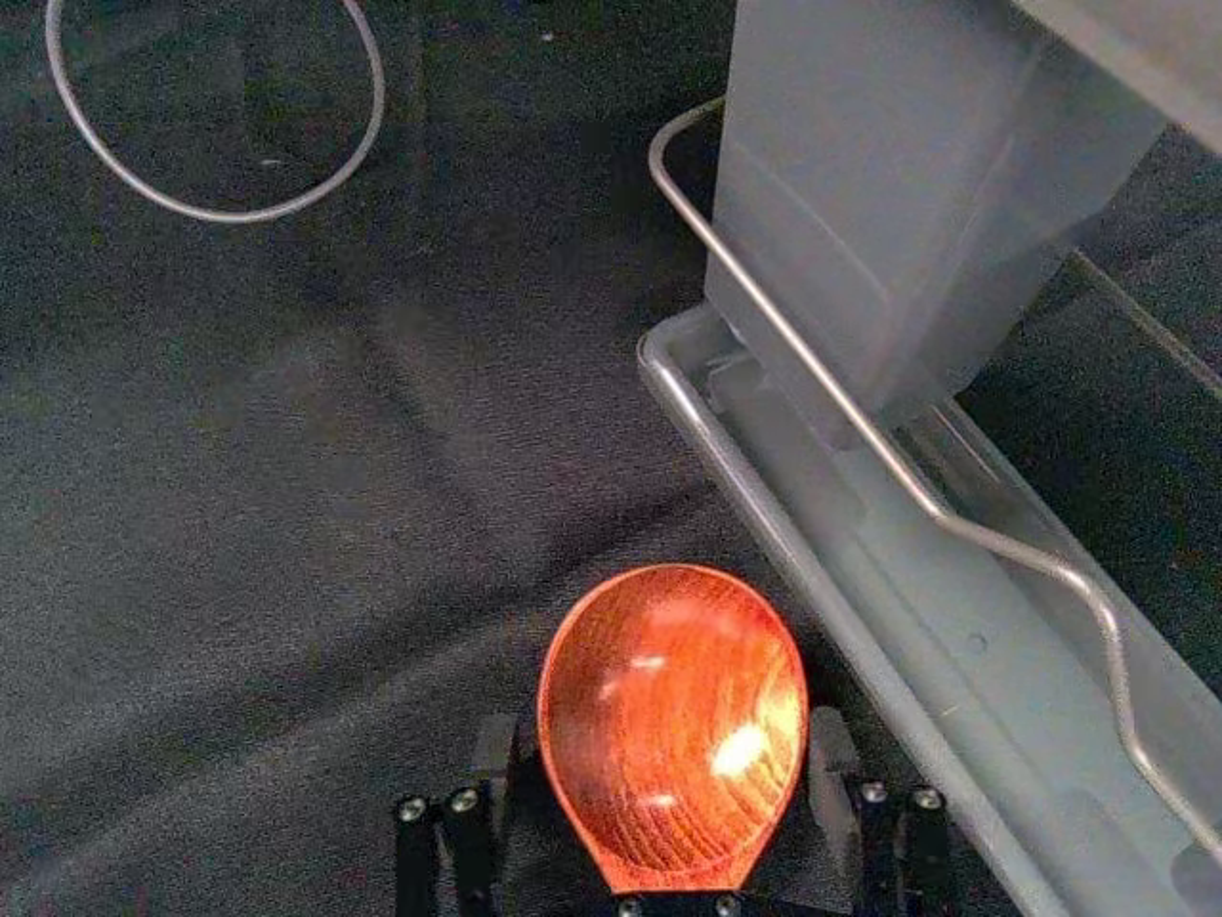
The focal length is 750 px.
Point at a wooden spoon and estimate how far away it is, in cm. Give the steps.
Pixel: (673, 692)
Endpoints: (539, 729), (804, 729)
Span in pixels = 804 - 539 = 265 px
Physical span ≈ 6.1 cm
Depth = focal length × physical span / span in pixels = 750 × 6.1 / 265 = 17.3 cm
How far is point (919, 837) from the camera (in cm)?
12.8
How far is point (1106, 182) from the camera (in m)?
0.118
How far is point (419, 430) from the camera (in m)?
0.229
